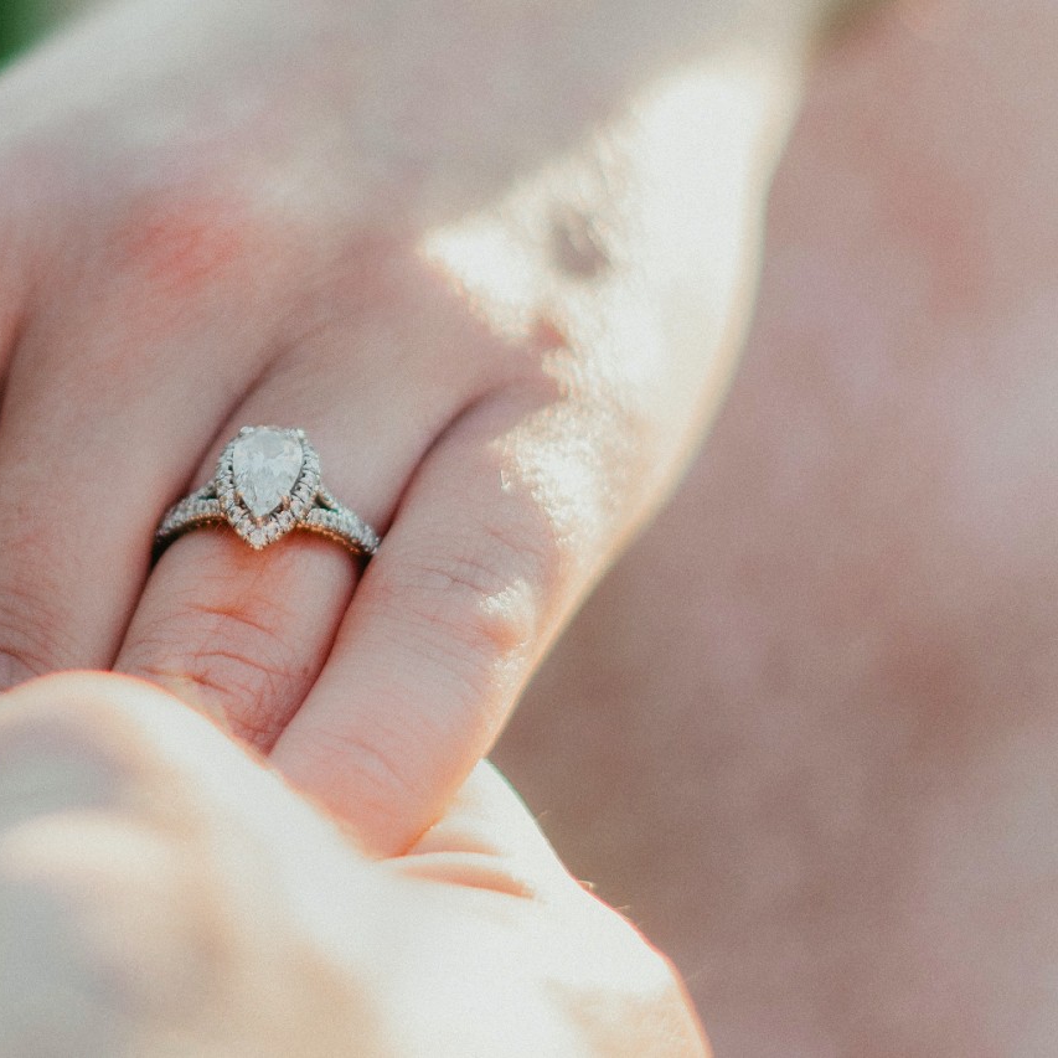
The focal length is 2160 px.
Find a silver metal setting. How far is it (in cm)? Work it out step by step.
Position in the image: (268, 496)
Edges: (168, 510), (378, 536)
Span in pixels = sqrt((378 - 168)**2 + (536 - 510)**2) = 212 px
Physical span ~ 2.0 cm
Distance from the camera = focal length * physical span / span in pixels = 2160 * 2.0 / 212 = 20.4 cm
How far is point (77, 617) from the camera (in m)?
0.21
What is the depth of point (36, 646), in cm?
20.4
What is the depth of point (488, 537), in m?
0.20
